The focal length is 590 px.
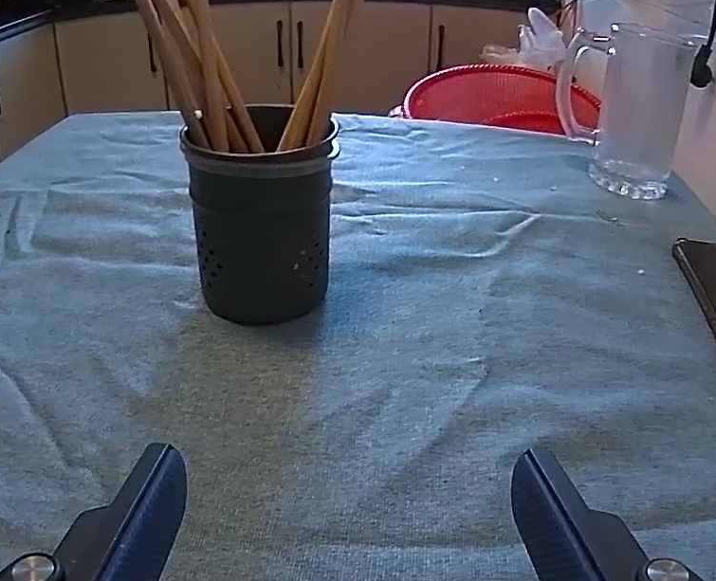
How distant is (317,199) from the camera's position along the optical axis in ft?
0.962

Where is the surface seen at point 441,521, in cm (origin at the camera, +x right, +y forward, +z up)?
(3.4, 21.9, -9.2)

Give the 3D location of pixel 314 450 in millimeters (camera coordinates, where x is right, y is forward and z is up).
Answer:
(-19, 248, -70)

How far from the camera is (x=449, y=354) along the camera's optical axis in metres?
0.305

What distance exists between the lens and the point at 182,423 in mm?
258

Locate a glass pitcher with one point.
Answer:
(633, 112)

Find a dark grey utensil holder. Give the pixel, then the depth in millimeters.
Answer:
[261,216], 282 millimeters

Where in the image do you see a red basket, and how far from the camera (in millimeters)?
(501, 98), 988 millimeters

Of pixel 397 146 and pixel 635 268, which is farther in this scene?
pixel 397 146

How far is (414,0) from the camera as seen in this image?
1362 mm

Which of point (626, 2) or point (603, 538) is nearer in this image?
point (603, 538)

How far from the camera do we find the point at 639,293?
1.178ft

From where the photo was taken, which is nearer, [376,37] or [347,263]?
[347,263]

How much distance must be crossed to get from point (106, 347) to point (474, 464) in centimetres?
20.1

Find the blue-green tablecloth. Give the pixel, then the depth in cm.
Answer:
(358,425), 26.2 cm

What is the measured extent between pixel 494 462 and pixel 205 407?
136 mm

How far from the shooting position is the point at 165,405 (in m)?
0.266

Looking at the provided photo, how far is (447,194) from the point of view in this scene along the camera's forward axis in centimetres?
46.6

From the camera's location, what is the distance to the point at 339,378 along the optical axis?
11.34 inches

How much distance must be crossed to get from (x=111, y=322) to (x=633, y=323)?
0.313 meters

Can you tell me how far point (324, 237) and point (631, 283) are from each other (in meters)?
0.214
